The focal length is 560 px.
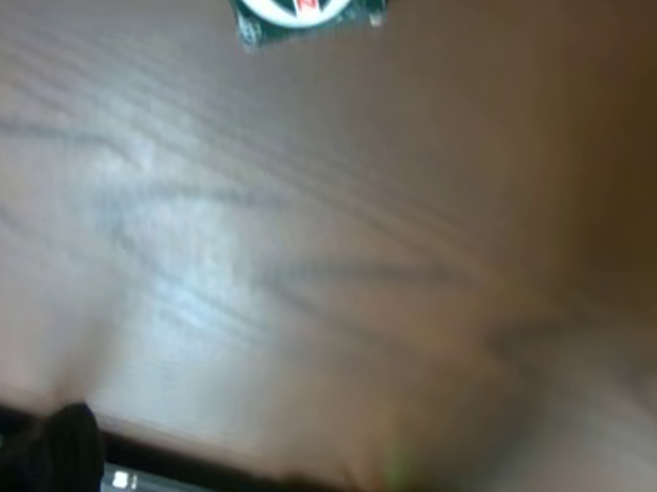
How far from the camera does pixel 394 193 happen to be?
0.292 m

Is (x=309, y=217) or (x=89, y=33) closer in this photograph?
(x=89, y=33)

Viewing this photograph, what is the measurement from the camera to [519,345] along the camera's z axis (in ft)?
1.128

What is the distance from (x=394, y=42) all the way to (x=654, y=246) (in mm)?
191

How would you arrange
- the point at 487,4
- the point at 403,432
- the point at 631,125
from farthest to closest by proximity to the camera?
1. the point at 403,432
2. the point at 631,125
3. the point at 487,4

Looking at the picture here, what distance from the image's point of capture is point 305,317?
1.091 ft

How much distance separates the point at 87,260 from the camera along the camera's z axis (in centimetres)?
31.4

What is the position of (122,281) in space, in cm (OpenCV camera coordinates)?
(-11.3, 1.9, 32.0)

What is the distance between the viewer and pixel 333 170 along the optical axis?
0.940 feet

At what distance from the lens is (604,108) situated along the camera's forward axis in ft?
0.882

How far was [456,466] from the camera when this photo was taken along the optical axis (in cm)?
39.9

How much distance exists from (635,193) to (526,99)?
0.280 feet

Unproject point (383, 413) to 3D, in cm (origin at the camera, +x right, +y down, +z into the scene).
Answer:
(3.7, 11.0, 37.2)

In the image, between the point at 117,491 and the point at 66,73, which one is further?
the point at 117,491

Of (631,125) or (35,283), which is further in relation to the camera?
(35,283)

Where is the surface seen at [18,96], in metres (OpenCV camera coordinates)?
(-0.144, -0.070, 0.269)

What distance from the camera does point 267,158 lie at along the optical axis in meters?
0.283

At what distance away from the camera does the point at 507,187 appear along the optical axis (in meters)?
0.291

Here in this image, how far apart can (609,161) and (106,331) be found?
11.65 inches

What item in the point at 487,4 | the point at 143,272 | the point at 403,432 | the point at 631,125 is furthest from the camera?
the point at 403,432

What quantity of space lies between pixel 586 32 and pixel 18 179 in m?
0.286

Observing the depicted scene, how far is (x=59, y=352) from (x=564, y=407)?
0.321 m

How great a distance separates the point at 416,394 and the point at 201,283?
0.154 metres
